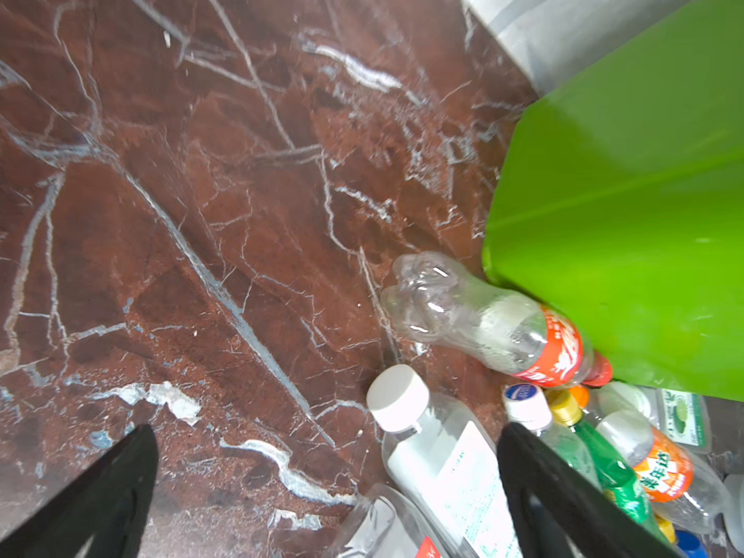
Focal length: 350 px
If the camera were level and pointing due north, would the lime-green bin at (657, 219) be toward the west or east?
east
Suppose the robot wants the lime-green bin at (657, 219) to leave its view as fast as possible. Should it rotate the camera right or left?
left
